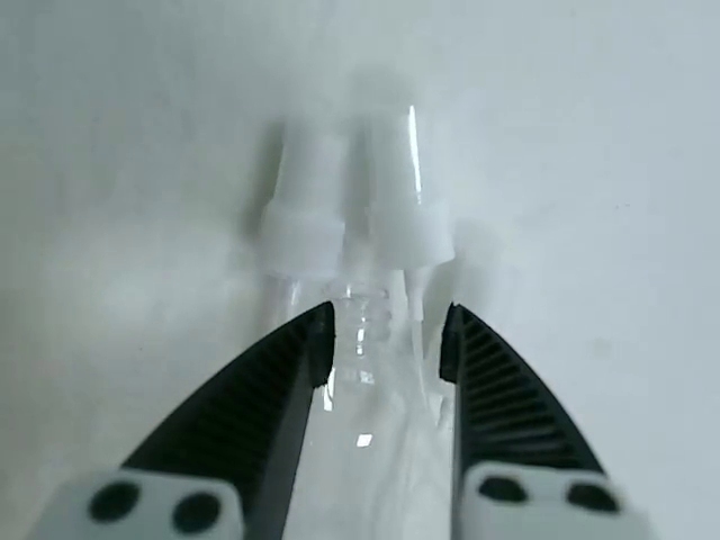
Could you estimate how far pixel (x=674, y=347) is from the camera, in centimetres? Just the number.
17.6
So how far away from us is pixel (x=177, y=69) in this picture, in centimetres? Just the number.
14.0
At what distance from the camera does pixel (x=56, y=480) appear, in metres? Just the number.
0.166
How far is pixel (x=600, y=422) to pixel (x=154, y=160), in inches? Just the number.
6.7
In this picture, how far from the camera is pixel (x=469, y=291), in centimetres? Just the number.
16.1
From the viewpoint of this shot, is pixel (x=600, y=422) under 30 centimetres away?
Yep.
